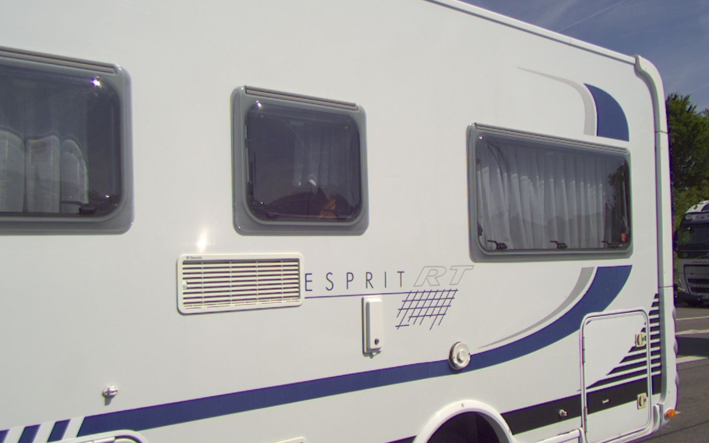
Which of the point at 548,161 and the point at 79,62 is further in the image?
the point at 548,161

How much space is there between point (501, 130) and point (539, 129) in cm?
32

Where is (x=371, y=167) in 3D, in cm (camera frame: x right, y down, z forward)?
(6, -21, 225)

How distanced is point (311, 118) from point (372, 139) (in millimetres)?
262

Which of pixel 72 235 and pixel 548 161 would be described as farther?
pixel 548 161

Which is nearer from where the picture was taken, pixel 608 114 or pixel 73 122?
pixel 73 122

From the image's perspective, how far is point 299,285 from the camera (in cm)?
201

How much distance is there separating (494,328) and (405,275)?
23.2 inches

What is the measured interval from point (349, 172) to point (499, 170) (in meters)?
1.06

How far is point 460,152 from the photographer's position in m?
2.55

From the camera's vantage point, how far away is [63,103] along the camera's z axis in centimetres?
169

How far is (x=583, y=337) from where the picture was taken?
3061mm

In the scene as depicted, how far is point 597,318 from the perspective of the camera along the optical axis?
10.4 feet

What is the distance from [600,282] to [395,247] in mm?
1510

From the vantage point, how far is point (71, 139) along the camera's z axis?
1689 mm

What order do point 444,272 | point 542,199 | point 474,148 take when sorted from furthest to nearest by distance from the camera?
point 542,199 > point 474,148 > point 444,272

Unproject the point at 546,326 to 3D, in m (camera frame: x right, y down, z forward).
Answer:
(0.98, 0.52, 2.89)

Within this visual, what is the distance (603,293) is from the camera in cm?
320

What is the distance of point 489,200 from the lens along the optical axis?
2.83m

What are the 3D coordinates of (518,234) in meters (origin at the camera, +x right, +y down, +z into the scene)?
(0.85, 0.07, 2.96)

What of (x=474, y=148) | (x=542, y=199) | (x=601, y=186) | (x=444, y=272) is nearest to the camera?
(x=444, y=272)

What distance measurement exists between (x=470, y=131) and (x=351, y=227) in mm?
808

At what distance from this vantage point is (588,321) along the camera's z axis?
311 cm
